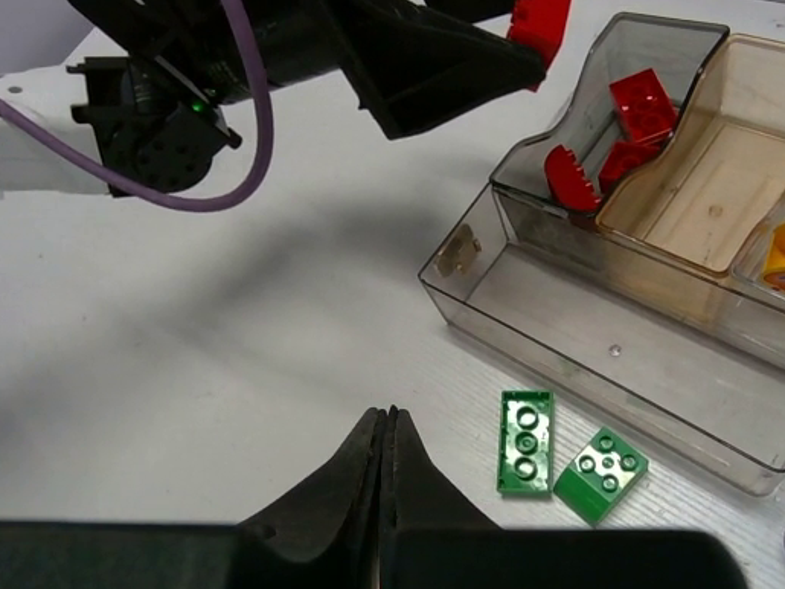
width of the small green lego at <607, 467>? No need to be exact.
33 mm.
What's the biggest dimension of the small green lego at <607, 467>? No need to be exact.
49 mm.
